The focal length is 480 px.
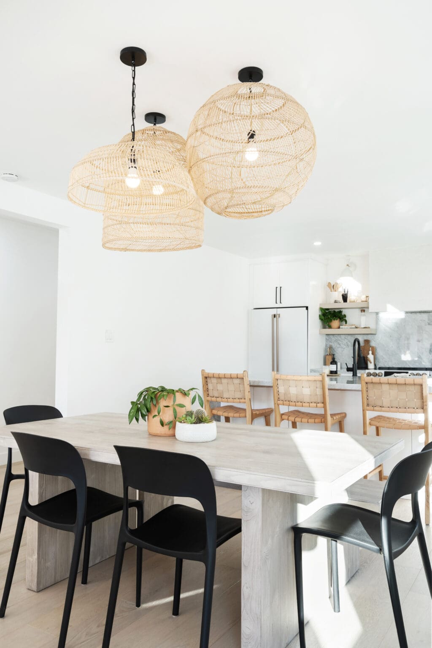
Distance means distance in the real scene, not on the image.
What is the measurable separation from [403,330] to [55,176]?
14.2ft

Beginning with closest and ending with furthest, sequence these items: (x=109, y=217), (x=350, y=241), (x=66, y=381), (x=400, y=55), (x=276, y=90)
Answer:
1. (x=276, y=90)
2. (x=400, y=55)
3. (x=109, y=217)
4. (x=66, y=381)
5. (x=350, y=241)

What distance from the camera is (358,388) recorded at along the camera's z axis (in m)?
3.73

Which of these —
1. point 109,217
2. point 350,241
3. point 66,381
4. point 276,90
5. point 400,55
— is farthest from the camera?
point 350,241

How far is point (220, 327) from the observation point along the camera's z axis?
5.91 m

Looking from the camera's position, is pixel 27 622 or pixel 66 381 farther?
pixel 66 381

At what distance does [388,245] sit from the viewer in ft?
18.4

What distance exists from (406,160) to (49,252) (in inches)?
146

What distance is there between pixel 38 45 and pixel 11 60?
20cm

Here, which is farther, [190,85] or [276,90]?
[190,85]

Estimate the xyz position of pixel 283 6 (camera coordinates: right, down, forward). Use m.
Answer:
(0.25, -1.17, 1.76)

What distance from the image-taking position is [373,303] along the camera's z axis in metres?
5.76

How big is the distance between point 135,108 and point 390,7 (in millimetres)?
1337

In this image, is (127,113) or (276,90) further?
(127,113)

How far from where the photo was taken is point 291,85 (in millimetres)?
2316

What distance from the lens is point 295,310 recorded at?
6070 mm

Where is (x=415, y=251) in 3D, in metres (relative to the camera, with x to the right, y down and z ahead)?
(2.32, -0.85, 5.57)

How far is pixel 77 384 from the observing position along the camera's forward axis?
13.1 ft

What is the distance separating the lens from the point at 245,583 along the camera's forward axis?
168 centimetres

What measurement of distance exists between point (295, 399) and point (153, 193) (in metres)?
2.03

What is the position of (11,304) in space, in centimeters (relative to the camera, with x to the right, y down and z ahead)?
(-207, -20, 485)

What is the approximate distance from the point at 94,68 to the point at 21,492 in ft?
9.94

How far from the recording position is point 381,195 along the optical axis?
12.7 feet
